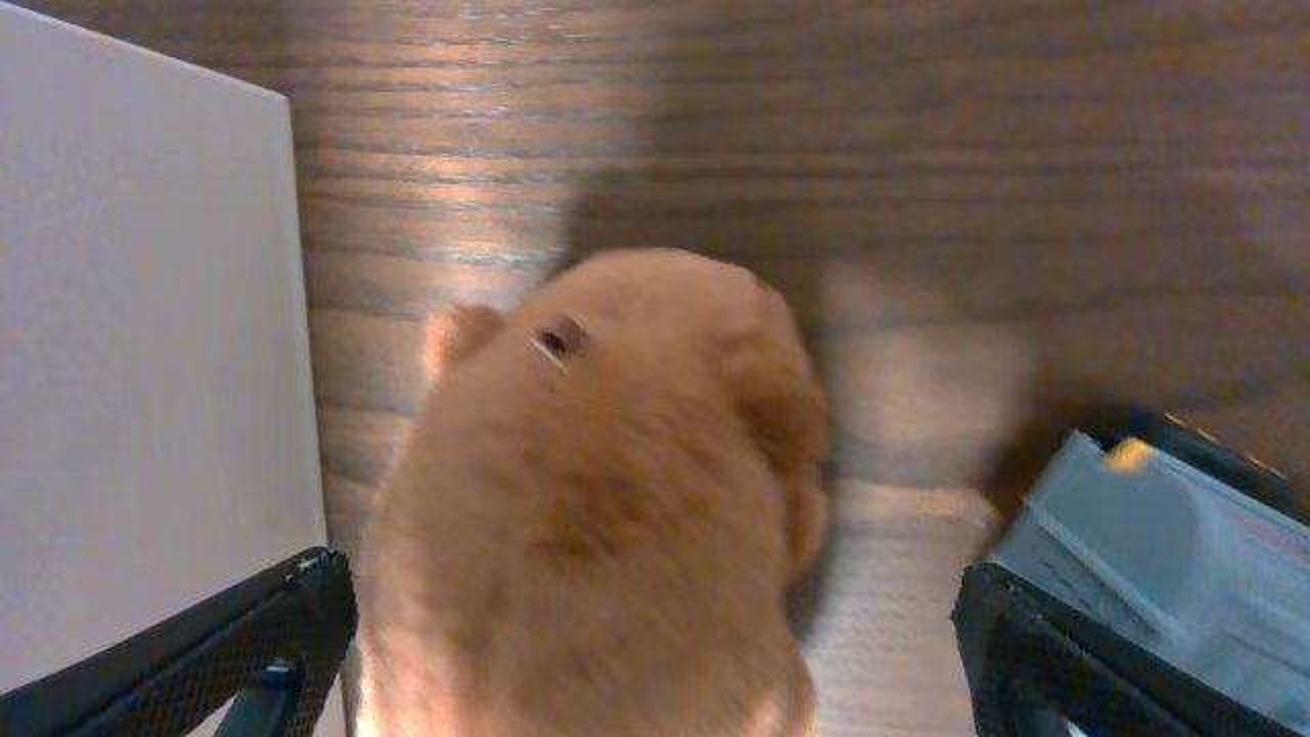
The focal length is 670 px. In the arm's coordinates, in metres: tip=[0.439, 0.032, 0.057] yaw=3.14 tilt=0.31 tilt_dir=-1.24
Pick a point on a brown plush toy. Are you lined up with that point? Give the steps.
Brown plush toy: at (594, 535)
Going straight down, the gripper lands at: (647, 609)
Gap right in the picture ≈ -0.007 m
Gap up in the picture ≈ 0.012 m
Picture right, in the arm's axes = (cos(yaw), sin(yaw)) = (cos(3.14), sin(3.14)) = (-1.000, 0.002)
Picture up, in the arm's axes = (-sin(yaw), cos(yaw)) = (-0.002, -1.000)
Move = gap right × picture right + gap up × picture up = -0.007 × (-1.000, 0.002) + 0.012 × (-0.002, -1.000) = (0.007, -0.012) m
Target = tip + move = (0.439, 0.032) + (0.007, -0.012) = (0.446, 0.020) m
Length of the move = √(0.007² + (-0.012)²) = 0.014 m
Lined up (within 0.02 m)? 0.014 < 0.02, so yes
